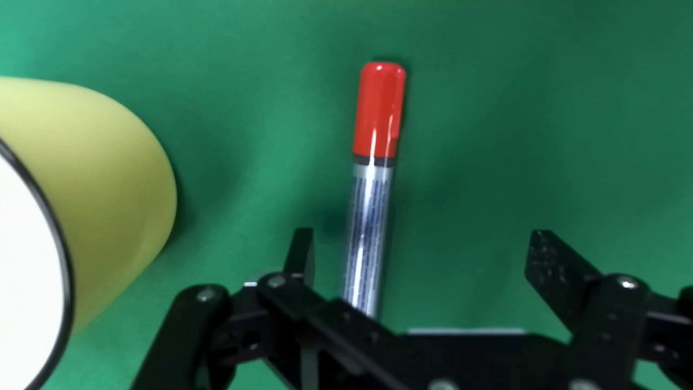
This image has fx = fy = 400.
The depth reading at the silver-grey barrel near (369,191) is 0.162m.
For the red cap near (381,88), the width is 0.017m.
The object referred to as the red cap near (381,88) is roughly 0.036m long.
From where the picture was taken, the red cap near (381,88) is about 0.153m away.
